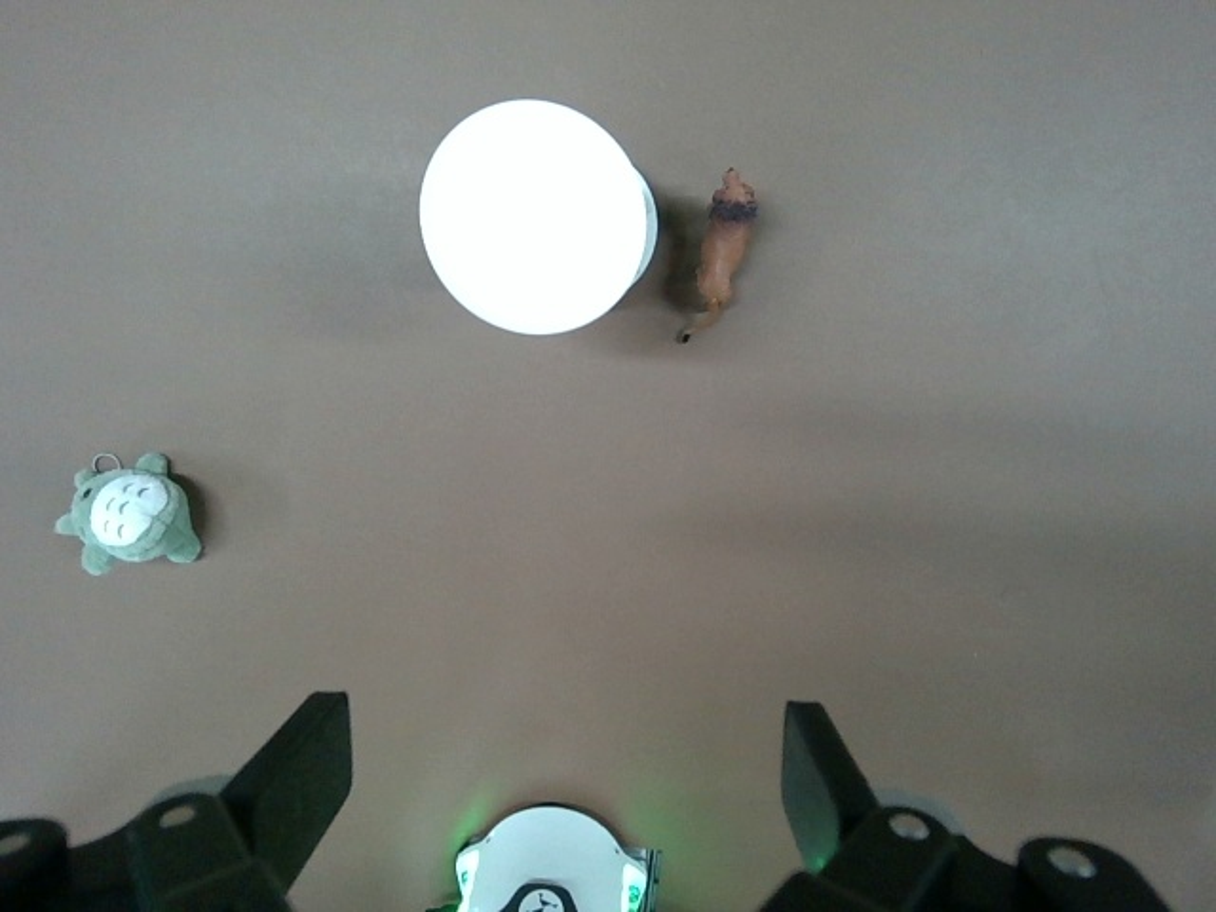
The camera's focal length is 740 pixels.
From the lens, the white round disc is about 37 centimetres away.
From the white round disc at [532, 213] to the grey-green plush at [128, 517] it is 45 centimetres.
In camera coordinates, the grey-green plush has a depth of 60 centimetres.
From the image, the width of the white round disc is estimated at 12 centimetres.
